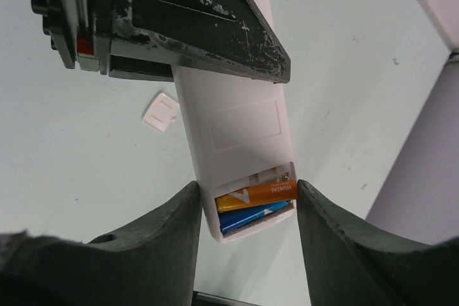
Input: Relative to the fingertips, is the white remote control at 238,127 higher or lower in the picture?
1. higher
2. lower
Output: 1
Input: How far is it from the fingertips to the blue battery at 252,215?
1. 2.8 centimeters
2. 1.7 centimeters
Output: 2
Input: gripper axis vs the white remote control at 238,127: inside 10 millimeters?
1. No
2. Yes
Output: 1
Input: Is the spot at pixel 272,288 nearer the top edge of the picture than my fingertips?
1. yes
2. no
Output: 2
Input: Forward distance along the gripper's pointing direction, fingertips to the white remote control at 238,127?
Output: 1.3 centimeters.
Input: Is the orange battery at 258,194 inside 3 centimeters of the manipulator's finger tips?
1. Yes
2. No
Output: 1
